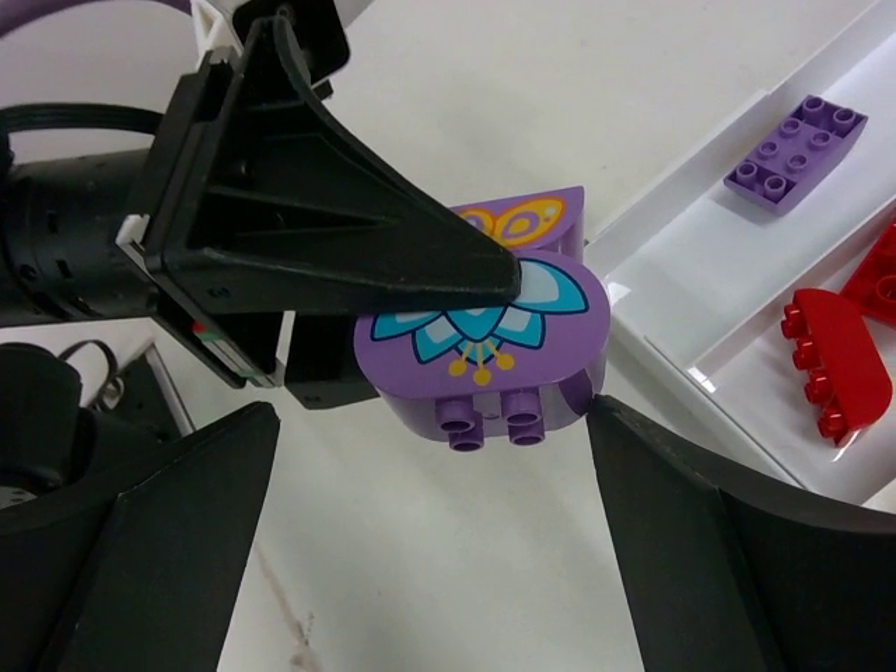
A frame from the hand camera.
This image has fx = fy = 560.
In a per-half count of items, which half's total, left or right, does the purple lego located at [786, 167] add to?
Right.
Should the operator aim the camera further left or right to frame the purple lego located at [786, 167] in the middle?
Right.
